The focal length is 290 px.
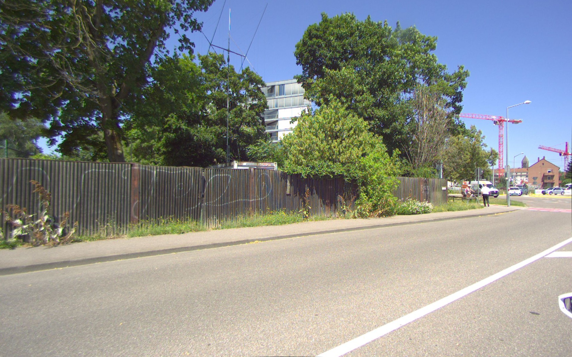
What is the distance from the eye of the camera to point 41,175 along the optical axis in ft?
24.6

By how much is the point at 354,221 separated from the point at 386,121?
37.3 feet

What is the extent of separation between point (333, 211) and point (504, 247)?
287 inches

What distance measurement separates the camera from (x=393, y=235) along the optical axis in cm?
901

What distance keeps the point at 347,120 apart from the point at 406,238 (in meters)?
10.4

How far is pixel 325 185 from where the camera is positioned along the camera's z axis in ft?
44.1

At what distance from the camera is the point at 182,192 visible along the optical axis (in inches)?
371

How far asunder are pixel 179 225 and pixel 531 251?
9246mm

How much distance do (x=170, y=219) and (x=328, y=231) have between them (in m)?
4.99

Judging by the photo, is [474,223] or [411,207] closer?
[474,223]

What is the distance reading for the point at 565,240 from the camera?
8231 millimetres

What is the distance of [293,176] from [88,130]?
1465 centimetres

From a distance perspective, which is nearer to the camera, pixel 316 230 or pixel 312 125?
pixel 316 230

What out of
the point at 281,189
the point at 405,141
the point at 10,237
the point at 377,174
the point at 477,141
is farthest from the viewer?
the point at 477,141

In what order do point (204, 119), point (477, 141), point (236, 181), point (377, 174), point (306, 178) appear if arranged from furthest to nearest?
point (477, 141) → point (204, 119) → point (377, 174) → point (306, 178) → point (236, 181)

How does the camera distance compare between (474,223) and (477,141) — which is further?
(477,141)

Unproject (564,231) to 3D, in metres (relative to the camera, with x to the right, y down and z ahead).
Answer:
(9.27, 1.64, 9.85)

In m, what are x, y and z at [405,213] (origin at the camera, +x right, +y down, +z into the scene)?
(5.95, 1.61, 14.87)

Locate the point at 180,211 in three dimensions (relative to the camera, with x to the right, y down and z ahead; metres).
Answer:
(-3.49, 0.97, 9.46)

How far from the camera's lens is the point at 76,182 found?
25.9ft

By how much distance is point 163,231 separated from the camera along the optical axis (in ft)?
28.9

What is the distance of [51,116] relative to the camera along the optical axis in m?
13.5

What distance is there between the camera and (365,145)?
17.2 m
